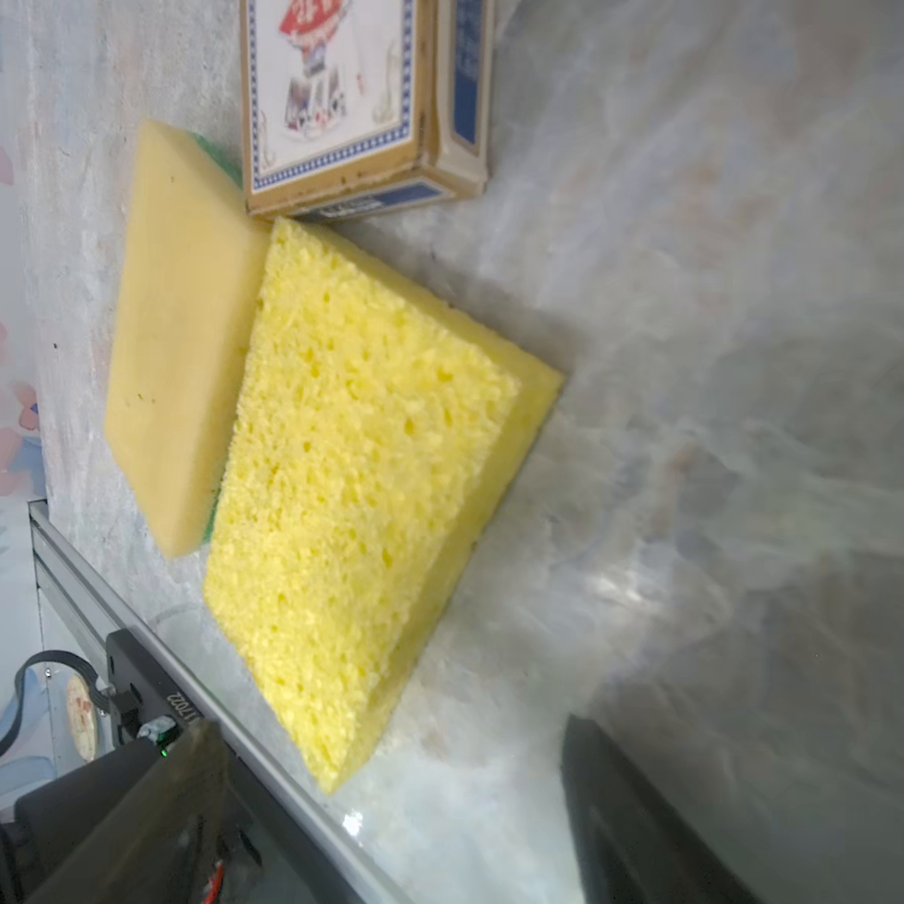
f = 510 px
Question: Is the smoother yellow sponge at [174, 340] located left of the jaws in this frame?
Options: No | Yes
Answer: Yes

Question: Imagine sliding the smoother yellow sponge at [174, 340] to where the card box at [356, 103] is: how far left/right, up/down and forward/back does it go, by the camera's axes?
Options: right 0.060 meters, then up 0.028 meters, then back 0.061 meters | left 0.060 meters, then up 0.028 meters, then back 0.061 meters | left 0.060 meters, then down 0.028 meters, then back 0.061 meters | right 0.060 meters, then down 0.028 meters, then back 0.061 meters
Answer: right 0.060 meters, then up 0.028 meters, then back 0.061 meters

